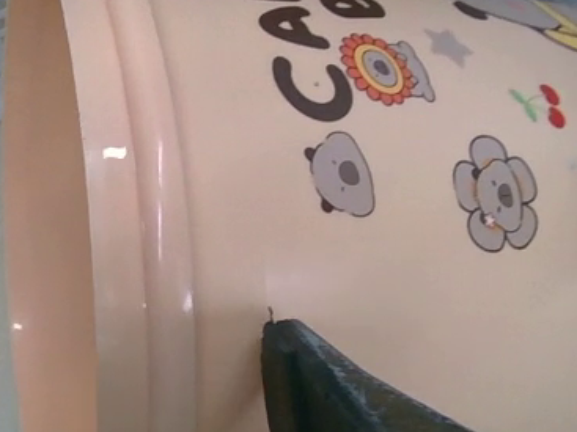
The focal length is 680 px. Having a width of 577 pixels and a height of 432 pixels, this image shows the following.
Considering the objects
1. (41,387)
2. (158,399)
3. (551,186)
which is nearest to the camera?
(158,399)

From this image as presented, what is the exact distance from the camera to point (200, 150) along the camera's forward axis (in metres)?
0.145

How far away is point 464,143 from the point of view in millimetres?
182

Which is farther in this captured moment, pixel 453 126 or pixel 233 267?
pixel 453 126

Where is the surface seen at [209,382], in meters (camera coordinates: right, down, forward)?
(-0.017, 0.035, 0.142)

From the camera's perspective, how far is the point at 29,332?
254 millimetres

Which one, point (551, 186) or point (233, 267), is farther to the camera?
point (551, 186)

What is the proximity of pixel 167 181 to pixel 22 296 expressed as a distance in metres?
0.150

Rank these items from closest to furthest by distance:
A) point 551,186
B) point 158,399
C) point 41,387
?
point 158,399 < point 551,186 < point 41,387

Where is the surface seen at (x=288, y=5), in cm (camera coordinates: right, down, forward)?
(-0.1, -5.5, 18.1)

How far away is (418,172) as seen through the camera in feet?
0.567

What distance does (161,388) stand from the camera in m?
0.135

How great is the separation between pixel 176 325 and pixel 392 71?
0.090 metres

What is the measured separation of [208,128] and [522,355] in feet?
0.334

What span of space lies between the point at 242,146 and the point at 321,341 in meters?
0.047

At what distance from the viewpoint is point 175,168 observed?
0.138 m

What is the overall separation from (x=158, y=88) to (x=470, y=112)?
87mm

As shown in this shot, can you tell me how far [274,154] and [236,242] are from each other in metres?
0.023

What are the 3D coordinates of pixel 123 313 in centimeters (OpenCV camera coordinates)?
(-3.3, 1.9, 13.0)

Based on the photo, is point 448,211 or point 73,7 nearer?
point 73,7

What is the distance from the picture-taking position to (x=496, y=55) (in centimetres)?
20.2

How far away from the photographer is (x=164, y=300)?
13.4cm

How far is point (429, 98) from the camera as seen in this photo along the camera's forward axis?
183 mm
